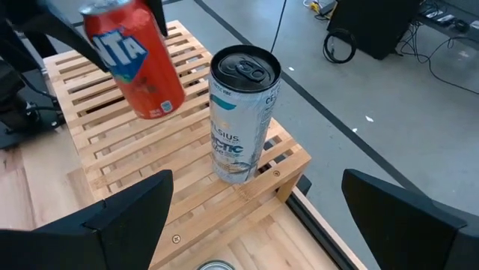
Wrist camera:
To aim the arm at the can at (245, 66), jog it 0 cm to the left and 4 cm up.
